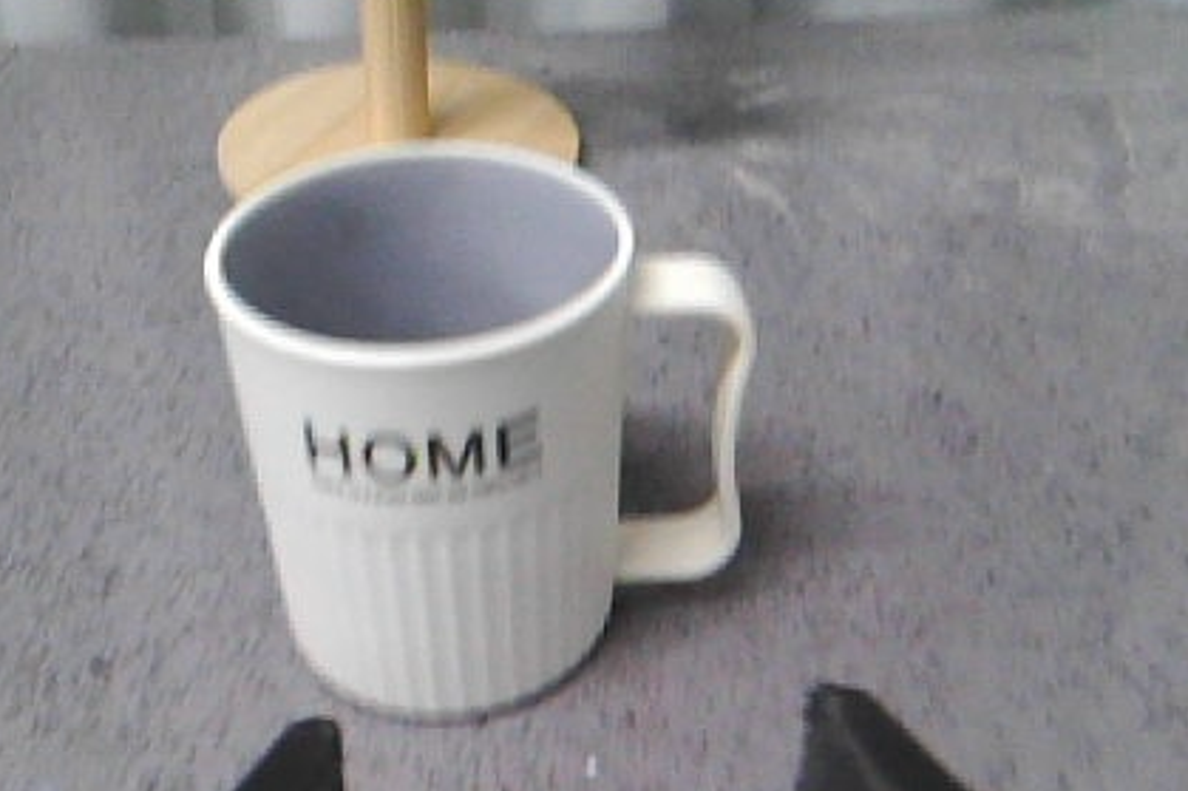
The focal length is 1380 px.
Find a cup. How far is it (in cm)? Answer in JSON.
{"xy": [423, 443], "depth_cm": 24.6}
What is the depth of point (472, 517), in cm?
25.9
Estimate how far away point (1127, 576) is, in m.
0.328
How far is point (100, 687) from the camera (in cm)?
30.6
